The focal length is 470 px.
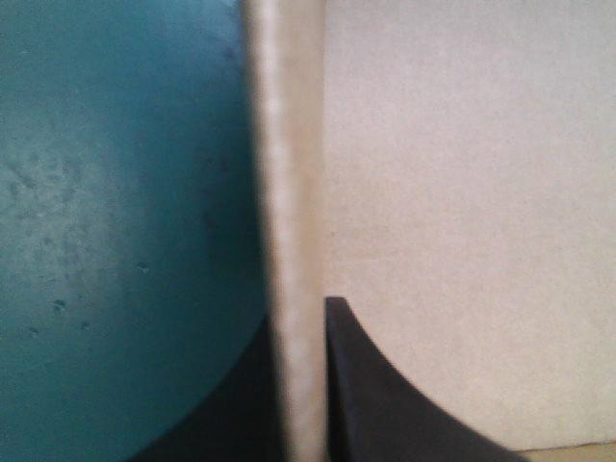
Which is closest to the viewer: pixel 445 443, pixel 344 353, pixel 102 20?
pixel 445 443

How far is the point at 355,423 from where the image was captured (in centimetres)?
6.6

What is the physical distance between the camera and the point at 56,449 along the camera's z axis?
170 millimetres

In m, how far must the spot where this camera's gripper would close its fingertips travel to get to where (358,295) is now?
0.045

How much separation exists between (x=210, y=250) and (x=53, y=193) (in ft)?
0.166

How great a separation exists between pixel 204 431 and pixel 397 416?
27 mm

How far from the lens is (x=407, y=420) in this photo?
0.219ft

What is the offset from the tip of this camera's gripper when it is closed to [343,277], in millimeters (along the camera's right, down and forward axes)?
(12, -8, 40)

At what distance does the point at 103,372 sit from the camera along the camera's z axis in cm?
16.4

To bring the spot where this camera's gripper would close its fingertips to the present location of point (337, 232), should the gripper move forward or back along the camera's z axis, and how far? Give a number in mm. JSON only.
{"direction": "forward", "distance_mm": 36}

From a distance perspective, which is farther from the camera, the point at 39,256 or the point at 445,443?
the point at 39,256

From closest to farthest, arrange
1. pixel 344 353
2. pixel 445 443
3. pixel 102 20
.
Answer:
pixel 445 443, pixel 344 353, pixel 102 20

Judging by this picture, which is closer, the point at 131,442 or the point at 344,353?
the point at 344,353

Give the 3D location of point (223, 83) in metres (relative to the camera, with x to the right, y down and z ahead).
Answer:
(-0.024, -0.037, 0.143)

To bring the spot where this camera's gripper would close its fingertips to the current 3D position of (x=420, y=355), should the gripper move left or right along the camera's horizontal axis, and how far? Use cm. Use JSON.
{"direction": "right", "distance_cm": 4.0}

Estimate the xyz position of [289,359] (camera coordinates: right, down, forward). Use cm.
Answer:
(-0.3, 2.8, 8.8)

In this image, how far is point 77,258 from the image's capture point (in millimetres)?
153

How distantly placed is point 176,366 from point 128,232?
50 millimetres

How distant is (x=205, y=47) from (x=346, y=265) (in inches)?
3.20

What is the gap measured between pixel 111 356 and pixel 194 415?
0.351 feet

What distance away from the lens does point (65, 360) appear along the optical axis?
16.2cm

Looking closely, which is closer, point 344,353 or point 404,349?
point 344,353

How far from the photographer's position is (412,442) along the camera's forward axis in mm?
61

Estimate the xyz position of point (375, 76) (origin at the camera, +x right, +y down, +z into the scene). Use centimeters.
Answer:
(2.2, -3.9, 14.4)

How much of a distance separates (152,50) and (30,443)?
14.2 cm

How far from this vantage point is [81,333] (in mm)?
160

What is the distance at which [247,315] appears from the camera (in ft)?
0.535
